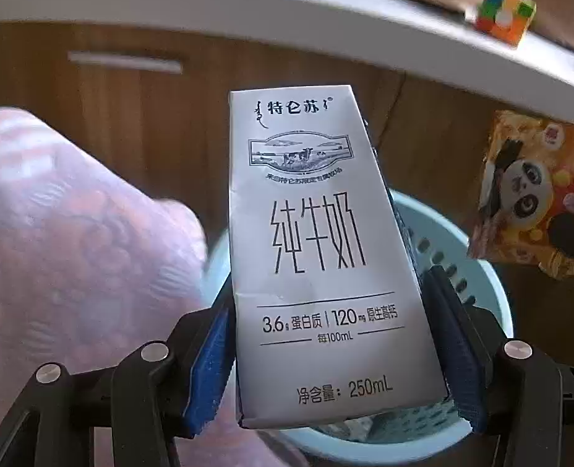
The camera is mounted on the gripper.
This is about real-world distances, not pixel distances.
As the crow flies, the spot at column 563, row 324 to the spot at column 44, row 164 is 89.4 centimetres.
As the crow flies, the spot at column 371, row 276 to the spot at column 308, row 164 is 4.6 centimetres.
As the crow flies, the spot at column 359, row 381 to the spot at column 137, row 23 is 36.4 centimetres.
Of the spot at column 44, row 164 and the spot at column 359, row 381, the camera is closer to the spot at column 359, row 381.
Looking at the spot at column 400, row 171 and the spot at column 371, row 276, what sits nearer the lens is the spot at column 371, row 276.
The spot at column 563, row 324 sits 63.4 centimetres from the camera.
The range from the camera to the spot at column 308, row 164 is 13.1 centimetres.
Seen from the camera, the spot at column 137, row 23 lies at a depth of 31.1 centimetres.
